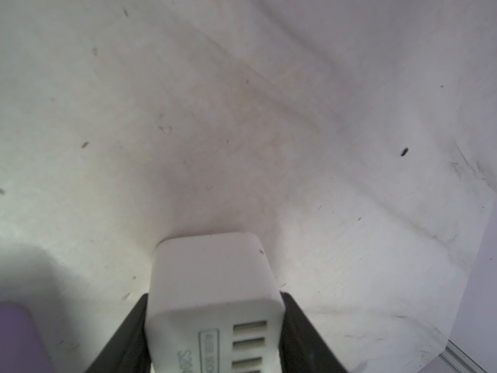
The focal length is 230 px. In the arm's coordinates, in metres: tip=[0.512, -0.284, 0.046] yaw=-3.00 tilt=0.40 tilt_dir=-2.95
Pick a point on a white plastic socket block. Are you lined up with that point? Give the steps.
White plastic socket block: at (216, 309)
Spot straight below the gripper: (218, 306)
Error right in the image ≈ -0.006 m
Error up in the image ≈ 0.020 m
Image right, in the arm's axes = (cos(yaw), sin(yaw)) = (cos(-3.00), sin(-3.00)) = (-0.990, -0.141)
Image up, in the arm's axes = (-sin(yaw), cos(yaw)) = (0.141, -0.990)
Move = error right * image right + error up * image up = -0.006 * (-0.990, -0.141) + 0.020 * (0.141, -0.990) = (0.009, -0.019) m
New position = tip + move = (0.512, -0.284) + (0.009, -0.019) = (0.521, -0.303) m
Distance to move = sqrt(0.009^2 + (-0.019)^2) = 0.021 m
Lined up (within 0.02 m)? 0.021 >= 0.02, so no
